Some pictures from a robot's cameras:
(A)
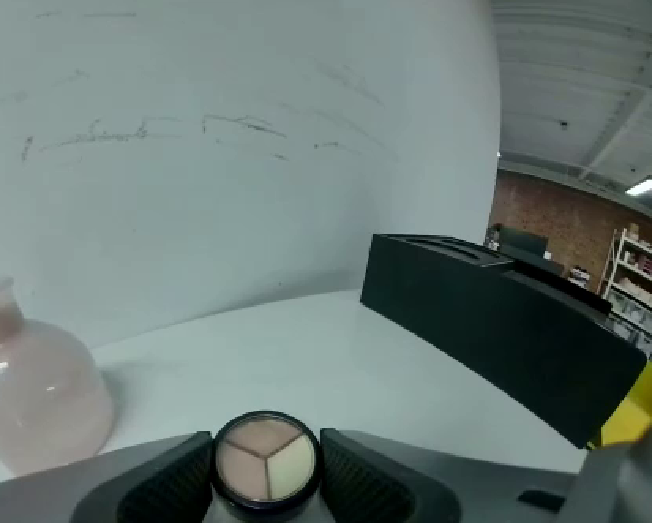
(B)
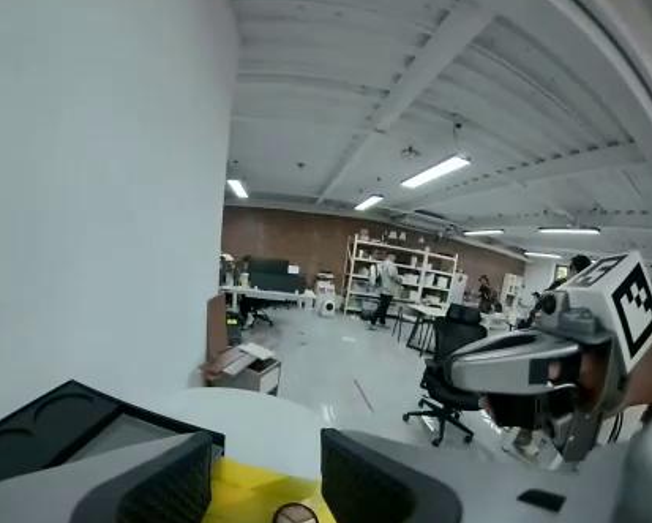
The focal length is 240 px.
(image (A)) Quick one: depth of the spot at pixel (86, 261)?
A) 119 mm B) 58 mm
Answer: A
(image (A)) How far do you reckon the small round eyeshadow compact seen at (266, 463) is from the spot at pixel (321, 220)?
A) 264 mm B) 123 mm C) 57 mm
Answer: A
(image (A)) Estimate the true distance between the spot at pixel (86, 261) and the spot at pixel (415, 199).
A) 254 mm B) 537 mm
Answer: B
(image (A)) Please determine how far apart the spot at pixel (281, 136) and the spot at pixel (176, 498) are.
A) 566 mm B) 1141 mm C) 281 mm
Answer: C
